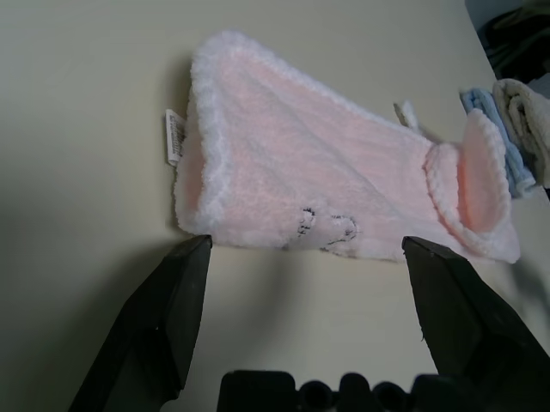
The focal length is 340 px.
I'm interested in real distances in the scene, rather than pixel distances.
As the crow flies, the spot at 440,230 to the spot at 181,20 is 227 millimeters.
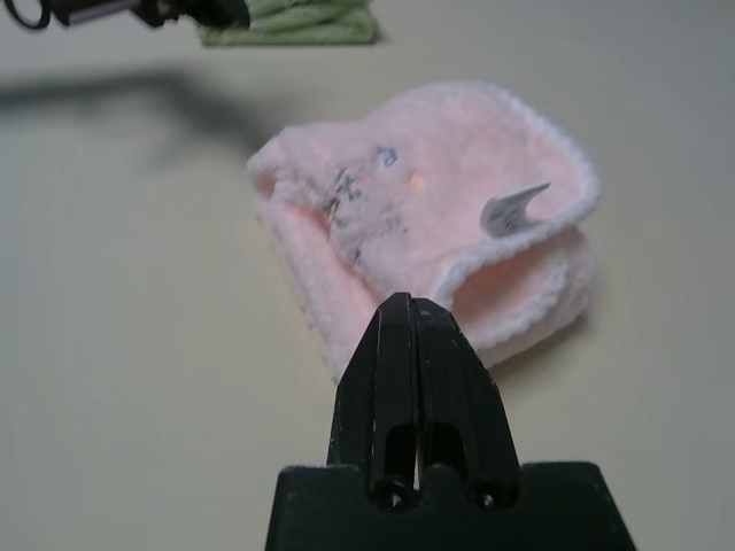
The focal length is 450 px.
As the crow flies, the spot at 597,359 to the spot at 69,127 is 346 millimeters.
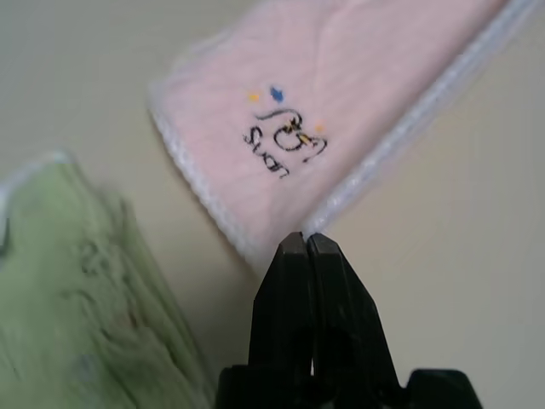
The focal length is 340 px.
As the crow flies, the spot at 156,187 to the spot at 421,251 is 161 millimeters.
